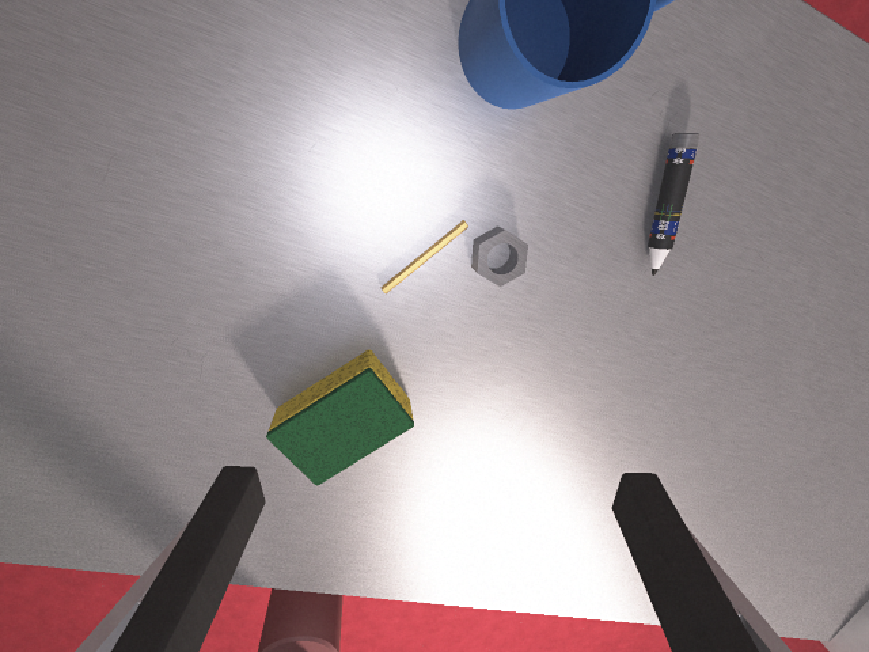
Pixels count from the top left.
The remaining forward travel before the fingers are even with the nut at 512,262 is 249 millimetres.
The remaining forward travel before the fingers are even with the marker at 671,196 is 269 millimetres.
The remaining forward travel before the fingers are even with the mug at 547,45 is 275 millimetres.
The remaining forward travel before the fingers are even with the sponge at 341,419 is 185 millimetres.
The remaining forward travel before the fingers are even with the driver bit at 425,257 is 244 millimetres.
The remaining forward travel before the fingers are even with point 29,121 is 219 millimetres.
